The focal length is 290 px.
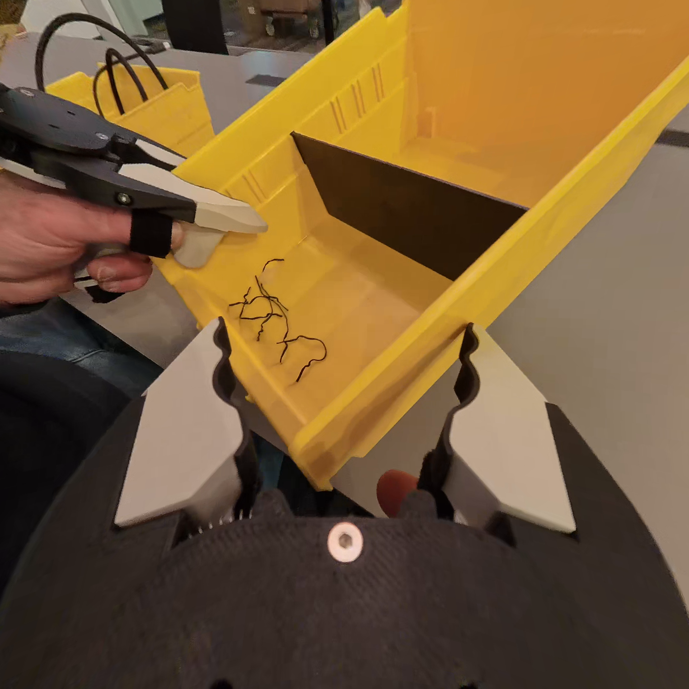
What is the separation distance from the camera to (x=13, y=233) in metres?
0.160

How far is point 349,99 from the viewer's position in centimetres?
23.7

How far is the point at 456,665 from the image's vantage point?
38mm

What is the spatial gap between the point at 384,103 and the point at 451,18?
0.067 m

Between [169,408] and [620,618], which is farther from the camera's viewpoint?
[169,408]

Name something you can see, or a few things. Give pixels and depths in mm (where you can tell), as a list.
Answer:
- large yellow bin [466,305]: 119 mm
- hdmi cables [112,63]

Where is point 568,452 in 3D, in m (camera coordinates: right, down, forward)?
(0.054, 0.026, 0.070)

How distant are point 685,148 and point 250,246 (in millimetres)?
558

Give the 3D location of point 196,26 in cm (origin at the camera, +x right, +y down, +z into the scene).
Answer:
(-51.4, -110.7, 100.6)

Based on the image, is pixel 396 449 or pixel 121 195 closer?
pixel 121 195

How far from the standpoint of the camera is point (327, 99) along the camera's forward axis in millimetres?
227

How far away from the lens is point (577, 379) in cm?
22.6

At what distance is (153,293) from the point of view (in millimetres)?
320

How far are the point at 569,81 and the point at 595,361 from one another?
20.0 centimetres

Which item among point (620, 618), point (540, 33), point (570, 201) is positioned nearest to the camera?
point (620, 618)

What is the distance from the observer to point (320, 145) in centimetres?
20.6

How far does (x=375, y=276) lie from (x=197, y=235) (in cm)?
13.4

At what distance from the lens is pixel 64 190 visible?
16.4 centimetres
